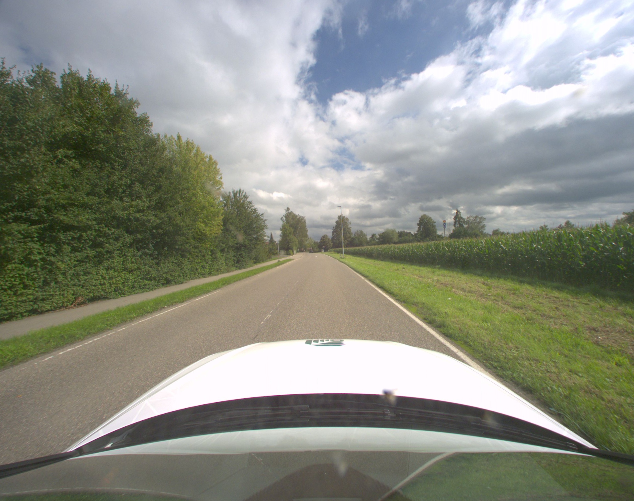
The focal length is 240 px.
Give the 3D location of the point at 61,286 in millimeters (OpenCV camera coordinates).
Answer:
(-9534, 1357, 8693)

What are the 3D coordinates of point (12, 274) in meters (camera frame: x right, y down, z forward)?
(-9.44, 0.76, 7.25)

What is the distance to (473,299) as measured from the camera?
659 cm

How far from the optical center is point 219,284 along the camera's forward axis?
429 inches

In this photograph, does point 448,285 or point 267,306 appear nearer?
point 267,306

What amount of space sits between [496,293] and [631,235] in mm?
3985

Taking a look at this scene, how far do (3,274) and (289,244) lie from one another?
209 feet

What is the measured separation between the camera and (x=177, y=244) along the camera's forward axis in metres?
14.0

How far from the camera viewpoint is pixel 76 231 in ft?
30.2

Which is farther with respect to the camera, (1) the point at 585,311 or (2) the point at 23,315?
(2) the point at 23,315

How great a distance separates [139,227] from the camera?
37.8 feet

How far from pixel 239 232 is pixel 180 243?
11450 millimetres

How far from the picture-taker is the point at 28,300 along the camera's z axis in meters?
7.76

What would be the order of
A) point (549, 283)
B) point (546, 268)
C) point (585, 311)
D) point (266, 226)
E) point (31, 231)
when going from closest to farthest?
point (585, 311), point (31, 231), point (549, 283), point (546, 268), point (266, 226)

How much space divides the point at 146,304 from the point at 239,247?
21279 mm

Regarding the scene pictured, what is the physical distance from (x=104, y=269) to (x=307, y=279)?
895 cm

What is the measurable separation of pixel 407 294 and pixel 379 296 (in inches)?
33.9

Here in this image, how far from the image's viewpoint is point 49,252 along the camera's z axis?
27.2 feet

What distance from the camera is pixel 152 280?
43.4ft

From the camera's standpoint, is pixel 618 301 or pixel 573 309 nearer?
pixel 573 309

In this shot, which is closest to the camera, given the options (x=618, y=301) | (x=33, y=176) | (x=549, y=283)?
(x=618, y=301)

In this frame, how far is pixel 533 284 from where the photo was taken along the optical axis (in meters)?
8.51

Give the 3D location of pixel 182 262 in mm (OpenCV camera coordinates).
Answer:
(-9442, 886, 16139)
